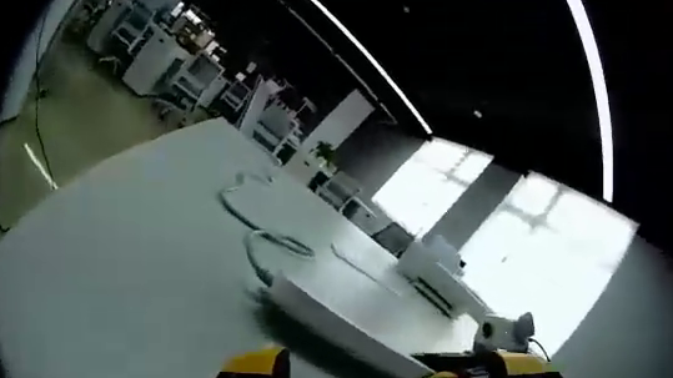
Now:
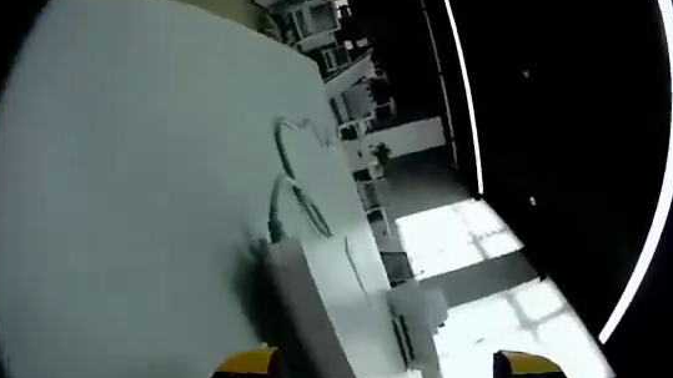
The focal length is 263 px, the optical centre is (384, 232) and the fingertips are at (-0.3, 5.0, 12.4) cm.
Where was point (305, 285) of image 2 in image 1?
[310, 305]
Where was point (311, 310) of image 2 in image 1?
[326, 319]
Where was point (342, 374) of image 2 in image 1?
[377, 351]
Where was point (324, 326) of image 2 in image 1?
[343, 326]
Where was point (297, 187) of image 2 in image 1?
[266, 233]
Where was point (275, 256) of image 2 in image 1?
[275, 296]
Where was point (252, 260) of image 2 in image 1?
[261, 305]
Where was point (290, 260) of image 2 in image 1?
[287, 293]
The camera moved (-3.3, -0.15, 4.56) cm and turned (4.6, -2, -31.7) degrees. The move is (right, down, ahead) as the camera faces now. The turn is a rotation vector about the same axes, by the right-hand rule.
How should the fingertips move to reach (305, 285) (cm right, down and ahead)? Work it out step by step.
Same point in image 1: (310, 305)
Lens distortion: too large to triangulate
Depth ≈ 17.4 cm
Right of the camera ≈ -5.5 cm
Down from the camera ≈ 3.6 cm
From the fingertips = (right, down, depth) − fingertips = (-5.5, 3.6, 17.4) − (-0.3, 5.0, 12.4) = (-5.2, -1.4, 5.0) cm
Between the fingers? no
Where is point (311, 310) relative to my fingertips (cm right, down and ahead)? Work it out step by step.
Same point in image 1: (326, 319)
Lens distortion: too large to triangulate
Depth ≈ 17.8 cm
Right of the camera ≈ -5.2 cm
Down from the camera ≈ 5.5 cm
From the fingertips = (right, down, depth) − fingertips = (-5.2, 5.5, 17.8) − (-0.3, 5.0, 12.4) = (-4.9, 0.5, 5.4) cm
Between the fingers? no
